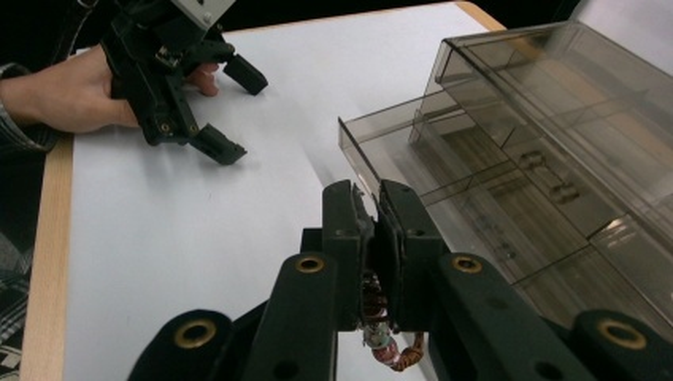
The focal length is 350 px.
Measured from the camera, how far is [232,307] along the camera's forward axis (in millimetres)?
224

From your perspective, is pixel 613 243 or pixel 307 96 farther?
pixel 307 96

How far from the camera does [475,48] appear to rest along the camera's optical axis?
241 millimetres

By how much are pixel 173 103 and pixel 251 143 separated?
7.6 cm

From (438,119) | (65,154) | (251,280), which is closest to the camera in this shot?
(251,280)

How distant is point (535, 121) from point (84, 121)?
0.330 m

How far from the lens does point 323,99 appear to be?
0.356 m

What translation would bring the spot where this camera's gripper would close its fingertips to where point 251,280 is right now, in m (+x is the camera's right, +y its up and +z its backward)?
(-0.066, -0.055, -0.124)

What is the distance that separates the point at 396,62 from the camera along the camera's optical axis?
0.405 metres

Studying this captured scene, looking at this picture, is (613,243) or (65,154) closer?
(613,243)

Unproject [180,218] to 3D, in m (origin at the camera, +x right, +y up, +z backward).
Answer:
(-0.118, -0.021, -0.262)

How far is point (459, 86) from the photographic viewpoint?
9.52 inches

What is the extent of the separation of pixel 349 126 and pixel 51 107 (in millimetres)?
244

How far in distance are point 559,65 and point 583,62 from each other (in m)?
0.024

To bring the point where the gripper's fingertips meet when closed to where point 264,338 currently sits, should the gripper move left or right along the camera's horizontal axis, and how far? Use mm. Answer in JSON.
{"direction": "left", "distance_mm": 20}

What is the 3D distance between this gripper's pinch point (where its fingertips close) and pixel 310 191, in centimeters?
17.5

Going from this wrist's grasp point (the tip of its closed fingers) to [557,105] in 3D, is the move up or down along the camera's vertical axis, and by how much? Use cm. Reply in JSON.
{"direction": "up", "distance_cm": 5.9}

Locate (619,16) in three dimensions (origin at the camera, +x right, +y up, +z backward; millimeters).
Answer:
(1045, 639, -1263)

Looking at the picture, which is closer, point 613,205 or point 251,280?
point 613,205

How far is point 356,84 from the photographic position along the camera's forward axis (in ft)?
1.228

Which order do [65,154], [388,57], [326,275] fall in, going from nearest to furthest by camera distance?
[326,275] → [65,154] → [388,57]

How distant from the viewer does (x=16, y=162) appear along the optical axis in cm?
32.4

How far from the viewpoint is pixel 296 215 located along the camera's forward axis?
27.0 cm

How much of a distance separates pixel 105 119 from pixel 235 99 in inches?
4.59

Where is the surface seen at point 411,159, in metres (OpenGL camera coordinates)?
(0.068, 0.028, -0.312)

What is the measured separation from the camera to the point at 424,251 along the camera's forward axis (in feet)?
0.250

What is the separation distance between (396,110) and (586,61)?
5.61 inches
